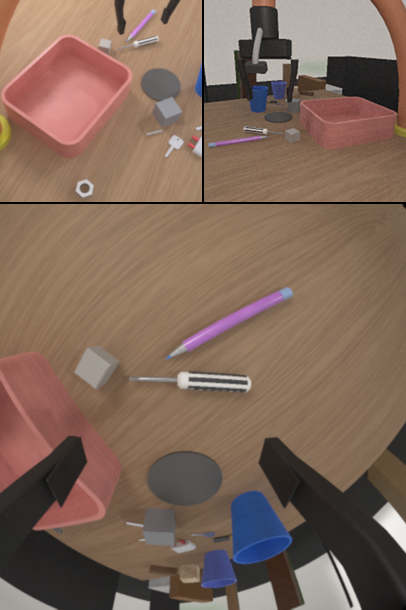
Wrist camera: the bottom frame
1. Range to the block located at (159, 526)? Measure in cm. Spell it out.
Twenty-two centimetres.
2. Distance between the screwdriver located at (205, 381) and the block located at (159, 526) please
Measure in cm. Spell it out.
Twenty-one centimetres.
3. For this image, determine the depth of the coaster located at (184, 478). Measure in cm. Spell it out.
Twenty-three centimetres.
4. What's the as-the-crow-flies distance from the coaster located at (184, 478) to the bin located at (19, 448)? Measure in cm. Spell it out.
Twenty-seven centimetres.
5. What is the distance between the camera and point (21, 546)? Measure in cm. Spell it out.
Twenty-five centimetres.
6. need distance the marker located at (232, 321) to the cup located at (256, 528)
Measure in cm. Spell it out.
Twenty-three centimetres.
